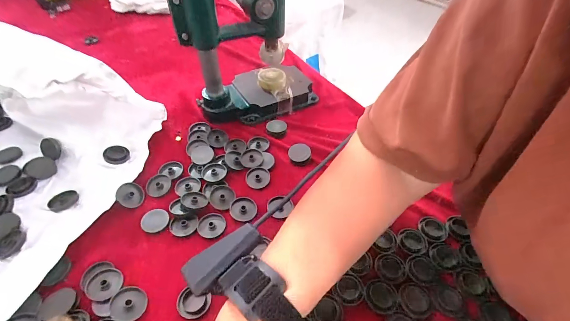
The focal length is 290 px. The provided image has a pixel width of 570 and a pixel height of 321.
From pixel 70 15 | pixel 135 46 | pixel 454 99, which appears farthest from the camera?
pixel 70 15

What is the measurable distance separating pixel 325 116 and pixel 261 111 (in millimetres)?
108

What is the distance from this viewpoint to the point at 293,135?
0.47 metres

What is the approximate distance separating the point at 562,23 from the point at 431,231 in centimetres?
26.7

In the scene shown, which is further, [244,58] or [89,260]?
[244,58]

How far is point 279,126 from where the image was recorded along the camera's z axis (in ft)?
1.57

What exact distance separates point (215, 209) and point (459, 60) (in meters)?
0.30

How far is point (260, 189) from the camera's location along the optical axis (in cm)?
39.8

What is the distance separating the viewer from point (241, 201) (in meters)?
0.38

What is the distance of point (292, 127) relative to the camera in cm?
47.9

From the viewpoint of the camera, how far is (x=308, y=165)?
1.388 feet

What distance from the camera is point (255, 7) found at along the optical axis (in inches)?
16.11

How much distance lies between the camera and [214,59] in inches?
17.15

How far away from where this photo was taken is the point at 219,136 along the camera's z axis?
0.46 metres

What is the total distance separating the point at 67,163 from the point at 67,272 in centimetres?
17.7

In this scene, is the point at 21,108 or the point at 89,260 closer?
the point at 89,260

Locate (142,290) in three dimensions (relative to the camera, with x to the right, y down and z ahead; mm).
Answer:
(-147, 134, 303)

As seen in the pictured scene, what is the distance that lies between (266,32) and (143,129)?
245 millimetres

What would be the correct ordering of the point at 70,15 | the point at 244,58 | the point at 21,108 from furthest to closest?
the point at 70,15
the point at 244,58
the point at 21,108

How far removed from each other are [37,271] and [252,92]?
372 mm

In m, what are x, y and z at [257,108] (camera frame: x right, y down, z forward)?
(-0.046, -0.087, 0.496)

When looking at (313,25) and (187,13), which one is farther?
(313,25)

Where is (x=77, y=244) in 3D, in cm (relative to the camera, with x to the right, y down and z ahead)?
(-23.5, 9.5, 33.2)
